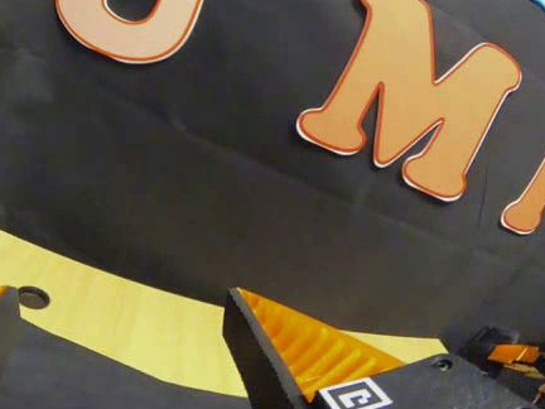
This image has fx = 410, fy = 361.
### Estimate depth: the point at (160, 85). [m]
I'd estimate 0.608 m.

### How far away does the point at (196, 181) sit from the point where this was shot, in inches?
27.3 in, roughly.

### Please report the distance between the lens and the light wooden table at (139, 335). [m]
That's 0.618 m.

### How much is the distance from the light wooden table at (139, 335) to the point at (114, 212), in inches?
Close to 10.7 in.

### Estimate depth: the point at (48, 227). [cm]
Estimated at 74.1 cm.

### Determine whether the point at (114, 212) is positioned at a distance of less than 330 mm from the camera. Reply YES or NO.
NO

